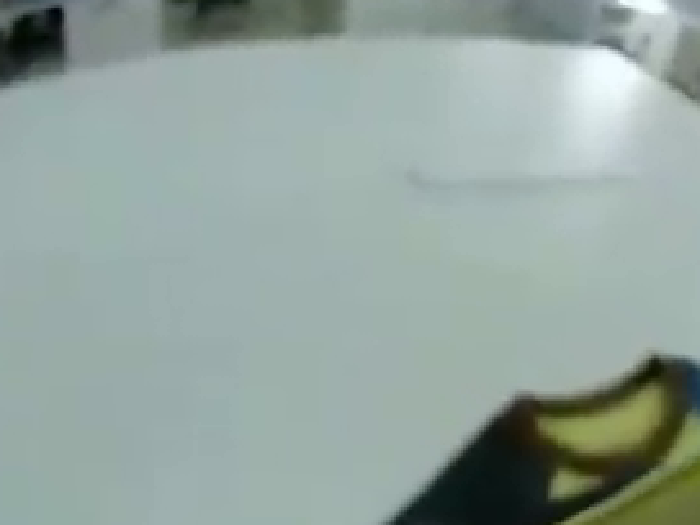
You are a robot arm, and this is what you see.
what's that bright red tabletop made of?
the tabletop isn't red, it's white, and i can't tell what it's made of.
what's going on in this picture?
it's a blurry view of a big white tabletop with a dark and yellow item, which looks like a piece of clothing, in the bottom right corner.
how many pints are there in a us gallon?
there are 8 pints in a us gallon.
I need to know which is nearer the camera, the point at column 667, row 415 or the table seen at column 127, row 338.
the point at column 667, row 415
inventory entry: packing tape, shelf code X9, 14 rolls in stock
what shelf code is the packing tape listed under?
shelf code X9
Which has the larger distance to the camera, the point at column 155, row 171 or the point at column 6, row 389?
the point at column 155, row 171
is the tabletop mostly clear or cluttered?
mostly clear
